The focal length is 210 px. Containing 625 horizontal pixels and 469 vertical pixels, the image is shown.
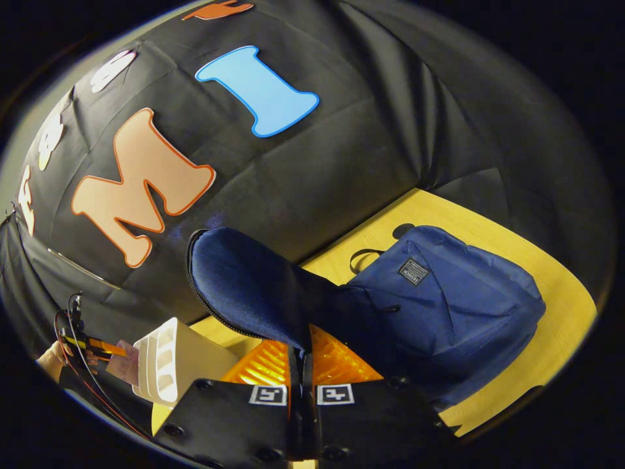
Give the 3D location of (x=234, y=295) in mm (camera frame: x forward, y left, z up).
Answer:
(106, 43, -38)

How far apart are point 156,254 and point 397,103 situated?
2.467 feet

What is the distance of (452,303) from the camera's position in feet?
0.676

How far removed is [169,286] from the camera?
511mm

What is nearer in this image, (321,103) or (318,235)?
(321,103)

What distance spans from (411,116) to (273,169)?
38.3 centimetres

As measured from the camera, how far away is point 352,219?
551 mm

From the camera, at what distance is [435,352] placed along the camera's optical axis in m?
0.170

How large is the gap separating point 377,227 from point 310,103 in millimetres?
370

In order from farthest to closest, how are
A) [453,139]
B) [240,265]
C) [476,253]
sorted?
[453,139]
[476,253]
[240,265]

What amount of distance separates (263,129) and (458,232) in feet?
1.459

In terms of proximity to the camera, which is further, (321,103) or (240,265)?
(321,103)

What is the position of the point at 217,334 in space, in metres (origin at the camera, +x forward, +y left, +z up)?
(0.525, 0.287, -0.344)

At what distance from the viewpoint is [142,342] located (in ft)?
1.182

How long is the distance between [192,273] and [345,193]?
0.433 m

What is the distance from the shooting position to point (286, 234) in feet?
1.673

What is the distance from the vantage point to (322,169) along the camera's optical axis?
1.447 feet

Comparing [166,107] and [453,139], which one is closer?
[166,107]

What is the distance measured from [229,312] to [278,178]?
373 mm

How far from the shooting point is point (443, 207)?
420mm

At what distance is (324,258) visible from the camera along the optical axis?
0.547 meters

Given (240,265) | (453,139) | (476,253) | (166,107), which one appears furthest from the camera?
(453,139)

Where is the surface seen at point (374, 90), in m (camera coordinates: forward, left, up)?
(0.368, -0.151, 0.385)
